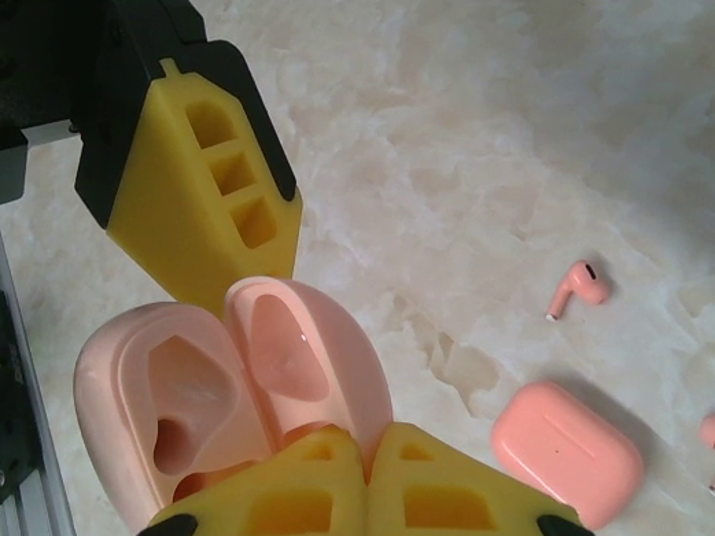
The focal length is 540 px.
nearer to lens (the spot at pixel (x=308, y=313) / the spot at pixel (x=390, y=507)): the spot at pixel (x=390, y=507)
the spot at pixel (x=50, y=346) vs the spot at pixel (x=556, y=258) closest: the spot at pixel (x=556, y=258)
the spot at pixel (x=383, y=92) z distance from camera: 14.4 inches
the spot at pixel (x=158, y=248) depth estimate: 5.1 inches
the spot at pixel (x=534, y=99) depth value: 12.1 inches
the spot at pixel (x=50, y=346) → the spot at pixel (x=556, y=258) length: 16.2 inches
